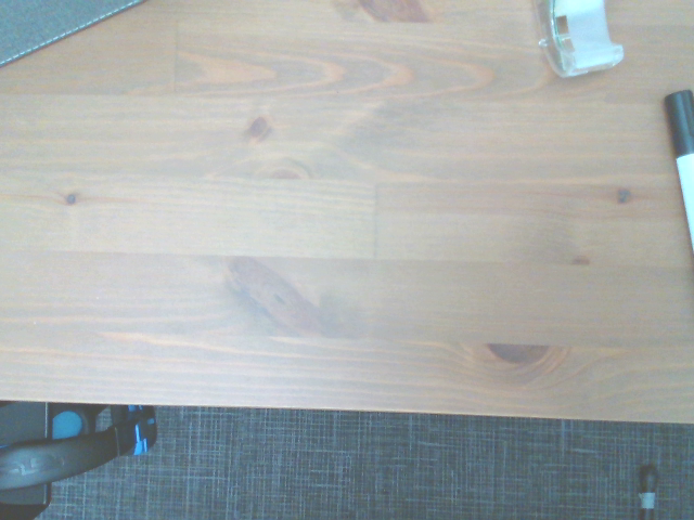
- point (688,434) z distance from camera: 93.9 cm.
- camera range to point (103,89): 38.5 cm.
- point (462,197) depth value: 37.2 cm.
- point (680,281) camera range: 36.8 cm.
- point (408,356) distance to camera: 37.3 cm.
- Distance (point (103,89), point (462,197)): 21.7 cm.
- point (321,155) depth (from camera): 37.7 cm.
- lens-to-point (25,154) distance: 39.3 cm.
